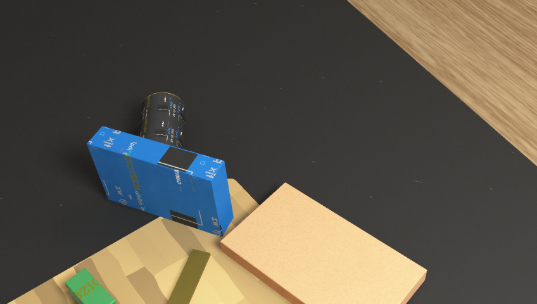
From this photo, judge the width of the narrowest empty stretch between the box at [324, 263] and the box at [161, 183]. around 0.6 inches
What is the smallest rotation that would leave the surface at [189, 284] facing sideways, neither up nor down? around 90 deg
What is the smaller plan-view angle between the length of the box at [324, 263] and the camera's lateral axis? around 42 deg
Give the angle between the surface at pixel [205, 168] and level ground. around 0 deg
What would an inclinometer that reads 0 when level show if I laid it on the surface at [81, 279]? around 0 deg
